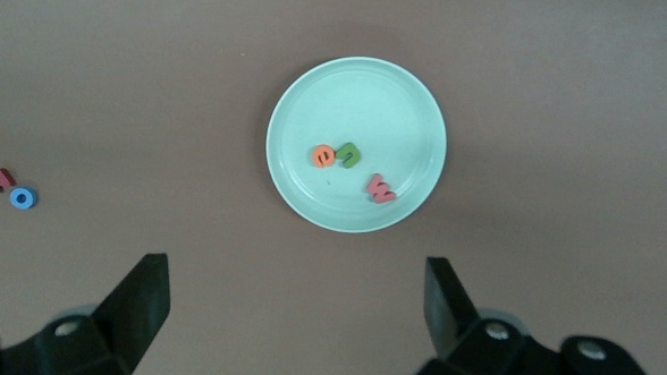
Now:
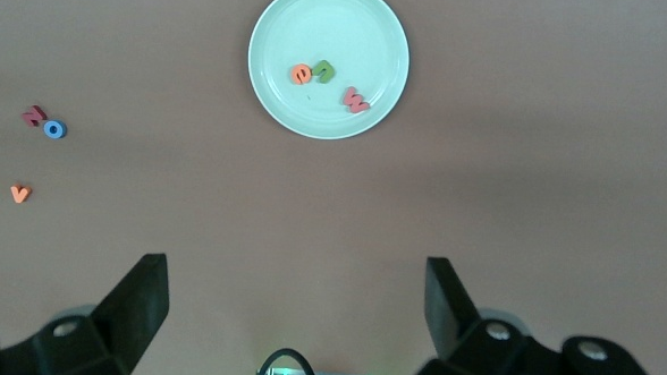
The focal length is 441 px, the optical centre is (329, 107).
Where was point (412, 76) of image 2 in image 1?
[446, 166]
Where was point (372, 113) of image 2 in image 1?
[398, 205]
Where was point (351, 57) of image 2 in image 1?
[380, 141]
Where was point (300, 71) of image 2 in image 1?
[322, 153]
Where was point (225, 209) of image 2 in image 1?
[217, 302]
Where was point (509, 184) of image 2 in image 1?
[539, 290]
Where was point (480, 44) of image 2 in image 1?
[519, 137]
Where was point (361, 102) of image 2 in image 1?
[387, 192]
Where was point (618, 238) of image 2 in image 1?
[652, 356]
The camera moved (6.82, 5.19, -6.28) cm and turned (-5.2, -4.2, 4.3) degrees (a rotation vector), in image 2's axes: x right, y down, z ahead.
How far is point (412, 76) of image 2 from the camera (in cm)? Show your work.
In image 1: (446, 166)
Lens distortion: small
Corrected for the turn = (446, 166) rotated by (5.2, 4.2, -4.3) degrees = (483, 116)
Disparity in x = 483 − 412 = 71 px
Pixels from centre = 483 − 329 = 154 px
Depth = (focal length × move right − pixels from centre × move ahead) / disparity = (441 × 6.82 − 154 × (-6.28)) / 71 = (3007.62 − (-967.12)) / 71 = 3974.74 / 71 = 56.0 cm
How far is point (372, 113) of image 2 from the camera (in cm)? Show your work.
In image 1: (398, 205)
Lens distortion: small
Corrected for the turn = (398, 205) rotated by (5.2, 4.2, -4.3) degrees = (436, 158)
Disparity in x = 436 − 372 = 64 px
Pixels from centre = 436 − 329 = 107 px
Depth = (focal length × move right − pixels from centre × move ahead) / disparity = (441 × 6.82 − 107 × (-6.28)) / 64 = (3007.62 − (-671.96)) / 64 = 3679.58 / 64 = 57.5 cm
